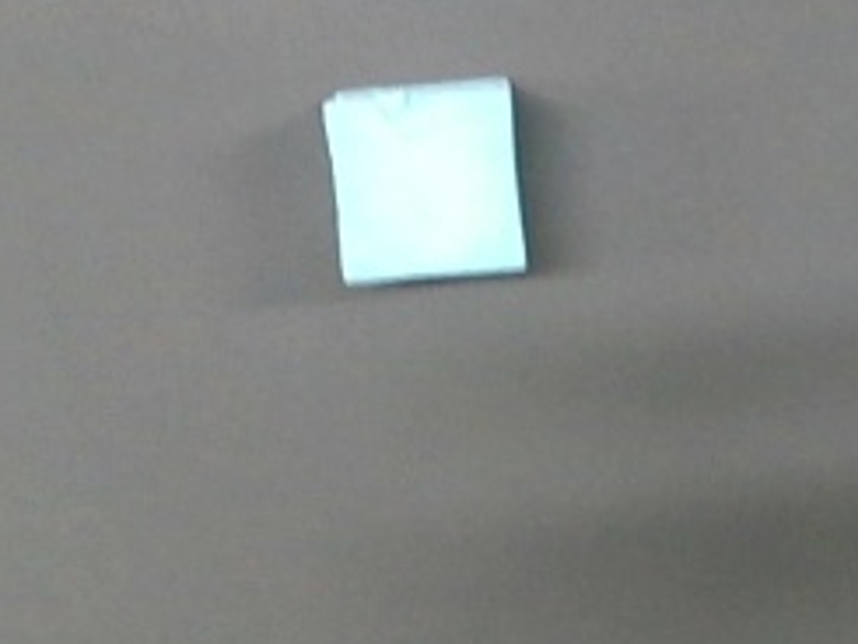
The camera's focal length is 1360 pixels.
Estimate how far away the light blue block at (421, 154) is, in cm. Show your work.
Real size ≈ 6.4 cm
Endpoints: (415, 84), (434, 279)
Size in the image = √((434 − 415)² + (279 − 84)²) = 196 px
Depth = focal length × real size ÷ size in the image = 1360 × 6.4 ÷ 196 = 44.4 cm
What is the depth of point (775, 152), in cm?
49.5
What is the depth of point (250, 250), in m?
0.505
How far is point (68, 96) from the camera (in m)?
0.492
